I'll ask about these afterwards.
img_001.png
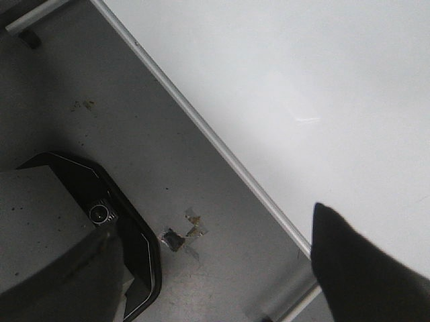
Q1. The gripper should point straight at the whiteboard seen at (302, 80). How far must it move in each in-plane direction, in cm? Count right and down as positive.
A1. (8.3, -2.4)

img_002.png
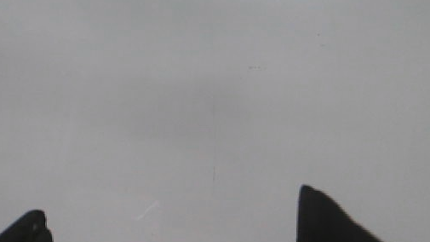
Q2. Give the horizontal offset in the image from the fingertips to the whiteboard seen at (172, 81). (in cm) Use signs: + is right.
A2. -0.2

